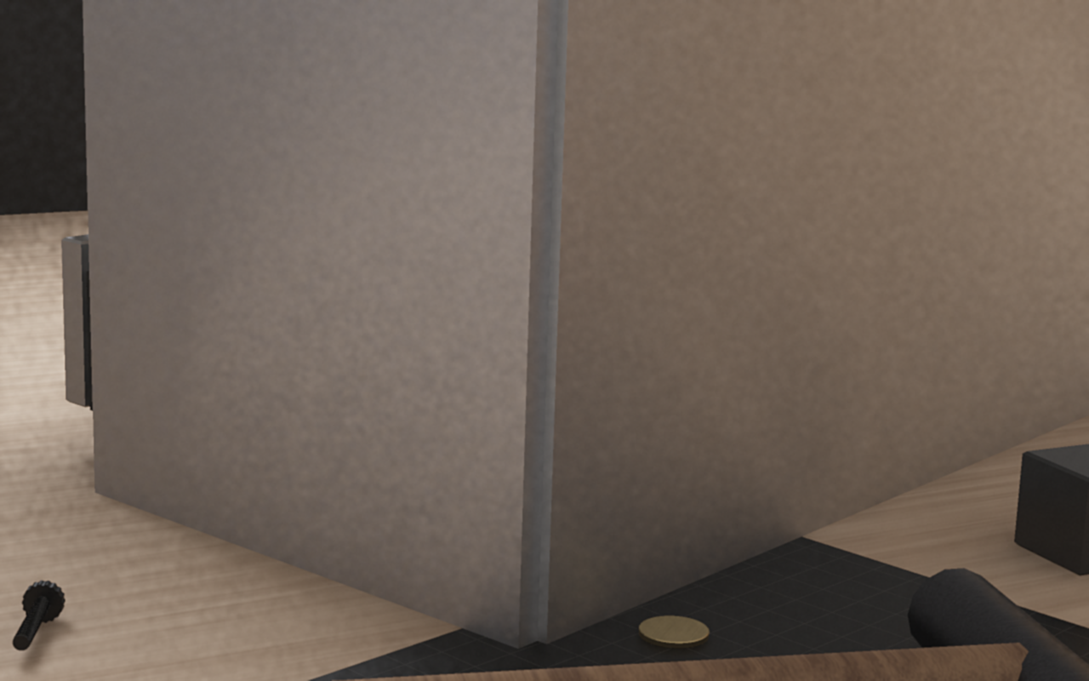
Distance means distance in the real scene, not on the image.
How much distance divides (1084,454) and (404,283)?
0.24 metres

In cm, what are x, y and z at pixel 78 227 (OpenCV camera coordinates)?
(-28.4, -6.9, 116.9)

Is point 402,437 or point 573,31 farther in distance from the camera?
point 402,437

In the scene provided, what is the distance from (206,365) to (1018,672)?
0.911 feet

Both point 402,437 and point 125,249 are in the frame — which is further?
point 125,249

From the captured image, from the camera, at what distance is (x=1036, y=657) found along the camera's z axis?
0.49m

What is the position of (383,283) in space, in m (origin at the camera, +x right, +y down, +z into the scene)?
(-0.047, -0.017, 0.563)

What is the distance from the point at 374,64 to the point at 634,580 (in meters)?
0.17

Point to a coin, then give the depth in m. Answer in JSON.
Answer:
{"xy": [674, 632], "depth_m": 0.560}

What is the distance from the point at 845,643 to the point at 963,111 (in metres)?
0.22

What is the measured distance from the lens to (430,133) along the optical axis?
1.773ft

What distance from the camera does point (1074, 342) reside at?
0.79 meters

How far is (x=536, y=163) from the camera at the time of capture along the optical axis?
51.8cm

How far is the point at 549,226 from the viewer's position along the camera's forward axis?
52.7 centimetres

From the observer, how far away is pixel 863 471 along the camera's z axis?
677 mm

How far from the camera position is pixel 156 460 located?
2.128 ft

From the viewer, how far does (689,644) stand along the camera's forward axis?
0.55m

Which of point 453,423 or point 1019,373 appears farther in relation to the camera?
point 1019,373
